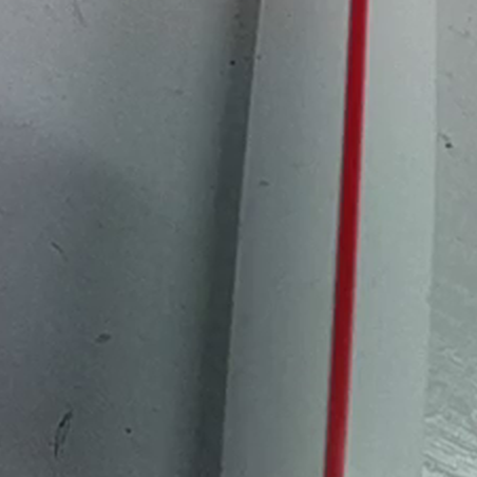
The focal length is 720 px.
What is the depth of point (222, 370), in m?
0.10
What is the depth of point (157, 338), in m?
0.10
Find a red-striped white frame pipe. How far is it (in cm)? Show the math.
Position in the image: (323, 406)
Edge pixels: (236, 315), (428, 327)
Span in the image = √((428 - 236)² + (327 - 315)²) = 192 px
True span ≈ 2.7 cm
Distance from the camera = focal length × true span / span in the image = 720 × 2.7 / 192 = 10.1 cm
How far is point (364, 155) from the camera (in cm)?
10.1
